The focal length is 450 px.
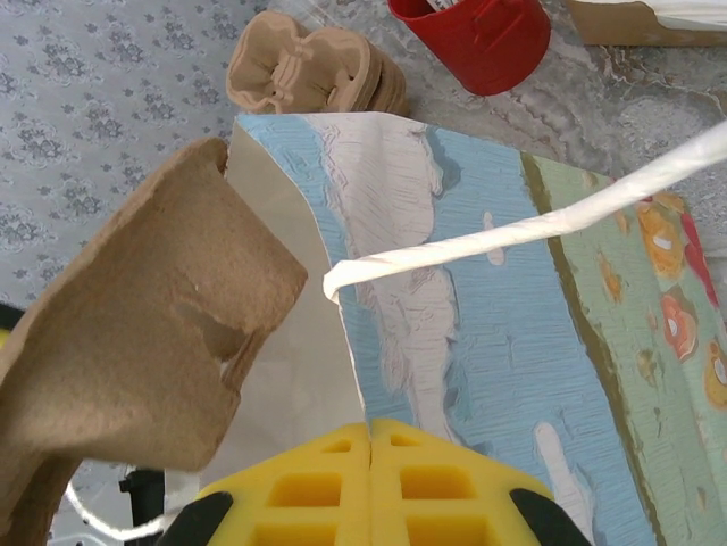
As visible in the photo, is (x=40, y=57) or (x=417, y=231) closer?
(x=417, y=231)

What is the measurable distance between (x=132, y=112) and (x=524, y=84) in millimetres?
563

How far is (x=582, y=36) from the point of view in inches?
14.05

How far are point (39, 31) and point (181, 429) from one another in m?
0.69

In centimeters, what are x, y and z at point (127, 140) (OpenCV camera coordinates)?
(-35.7, -20.0, 66.2)

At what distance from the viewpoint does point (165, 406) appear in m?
0.09

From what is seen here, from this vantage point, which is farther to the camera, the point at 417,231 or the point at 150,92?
the point at 150,92

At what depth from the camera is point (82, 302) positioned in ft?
0.28

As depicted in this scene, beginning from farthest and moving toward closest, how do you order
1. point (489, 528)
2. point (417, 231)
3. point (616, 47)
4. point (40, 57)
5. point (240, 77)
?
point (40, 57) > point (240, 77) > point (616, 47) > point (417, 231) > point (489, 528)

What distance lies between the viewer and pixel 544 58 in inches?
15.25

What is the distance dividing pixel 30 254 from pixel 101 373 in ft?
2.14

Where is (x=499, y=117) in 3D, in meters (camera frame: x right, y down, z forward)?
(0.123, -0.143, 0.405)

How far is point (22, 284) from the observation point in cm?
59.5

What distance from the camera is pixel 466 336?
0.13 meters

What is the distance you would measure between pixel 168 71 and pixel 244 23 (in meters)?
0.17

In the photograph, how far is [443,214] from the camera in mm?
143

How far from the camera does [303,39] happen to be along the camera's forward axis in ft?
1.44
